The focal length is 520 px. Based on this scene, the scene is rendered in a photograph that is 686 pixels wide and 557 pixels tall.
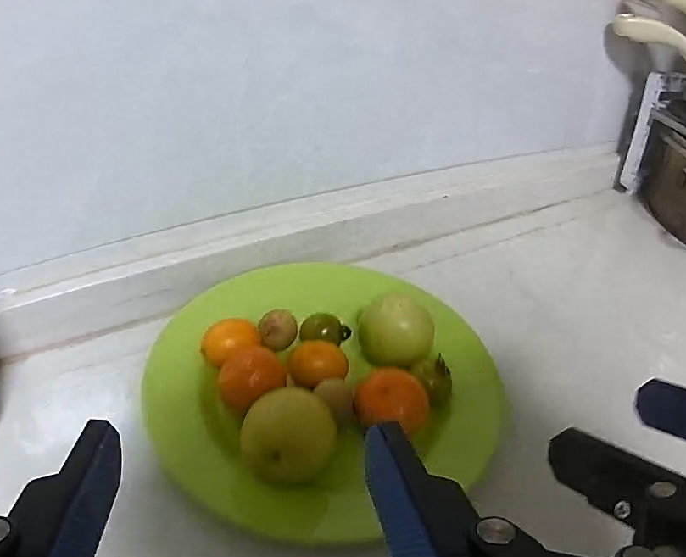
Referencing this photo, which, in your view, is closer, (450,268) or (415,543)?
(415,543)

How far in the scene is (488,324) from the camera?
15.33 inches

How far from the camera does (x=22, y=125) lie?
24.9cm

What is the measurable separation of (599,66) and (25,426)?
63.0 cm

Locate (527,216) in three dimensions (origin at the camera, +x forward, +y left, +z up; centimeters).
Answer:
(53.0, -19.8, 6.6)

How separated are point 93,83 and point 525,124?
1.296 ft

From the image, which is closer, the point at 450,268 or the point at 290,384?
the point at 290,384

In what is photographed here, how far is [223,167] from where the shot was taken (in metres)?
0.341

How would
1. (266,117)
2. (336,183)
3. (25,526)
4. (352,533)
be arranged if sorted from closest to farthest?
(25,526), (352,533), (266,117), (336,183)

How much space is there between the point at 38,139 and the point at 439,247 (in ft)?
1.113

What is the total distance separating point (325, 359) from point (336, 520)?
98 mm

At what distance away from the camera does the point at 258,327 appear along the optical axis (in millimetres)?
344

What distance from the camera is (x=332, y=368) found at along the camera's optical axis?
303mm

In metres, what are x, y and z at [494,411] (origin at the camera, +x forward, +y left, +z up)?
(0.297, -0.093, -0.078)

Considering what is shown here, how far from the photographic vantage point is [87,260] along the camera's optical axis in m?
0.321

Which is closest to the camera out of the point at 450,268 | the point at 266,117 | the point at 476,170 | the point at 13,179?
the point at 13,179

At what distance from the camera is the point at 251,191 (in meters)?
0.364

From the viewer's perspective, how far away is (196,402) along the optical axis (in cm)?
28.7

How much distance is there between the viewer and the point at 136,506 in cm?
24.2

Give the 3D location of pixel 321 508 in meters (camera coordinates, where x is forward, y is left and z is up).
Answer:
(0.243, 0.007, -0.114)

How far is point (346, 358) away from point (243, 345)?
6.3 cm

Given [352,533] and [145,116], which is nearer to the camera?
[352,533]

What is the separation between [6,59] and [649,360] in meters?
0.494
